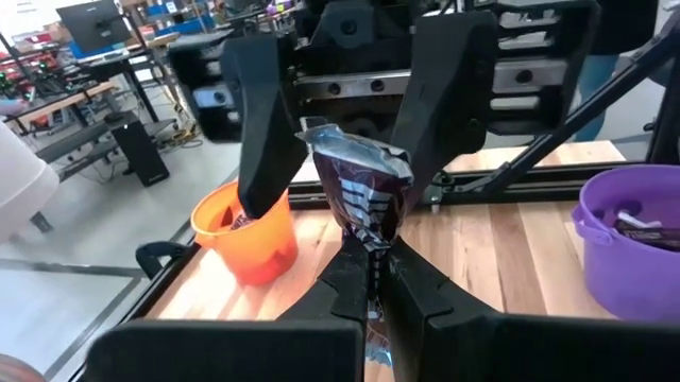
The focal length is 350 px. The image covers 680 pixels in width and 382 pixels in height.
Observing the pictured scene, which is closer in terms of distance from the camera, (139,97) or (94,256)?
(94,256)

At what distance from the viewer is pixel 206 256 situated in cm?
60.8

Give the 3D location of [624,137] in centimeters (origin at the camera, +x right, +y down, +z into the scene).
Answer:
(182.5, -36.8, 220.1)

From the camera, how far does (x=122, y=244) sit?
251.4 cm

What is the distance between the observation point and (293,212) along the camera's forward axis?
0.665 m

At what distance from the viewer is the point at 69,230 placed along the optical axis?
286.9cm

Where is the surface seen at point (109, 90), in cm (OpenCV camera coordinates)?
(-238.5, -106.4, 349.8)

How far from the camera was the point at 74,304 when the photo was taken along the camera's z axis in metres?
2.053

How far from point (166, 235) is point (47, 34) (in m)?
2.896

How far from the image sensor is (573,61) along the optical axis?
0.131 m

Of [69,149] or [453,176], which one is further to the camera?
[69,149]

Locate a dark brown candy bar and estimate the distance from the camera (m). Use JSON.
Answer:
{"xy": [367, 201], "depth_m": 0.080}

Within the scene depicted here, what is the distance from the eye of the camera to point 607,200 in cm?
39.1

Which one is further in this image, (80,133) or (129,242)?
(80,133)

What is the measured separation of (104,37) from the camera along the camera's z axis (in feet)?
11.765

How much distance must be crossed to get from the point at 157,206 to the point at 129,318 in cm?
274.0

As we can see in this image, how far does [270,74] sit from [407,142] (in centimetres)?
6.5

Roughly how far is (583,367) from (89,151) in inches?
176.23
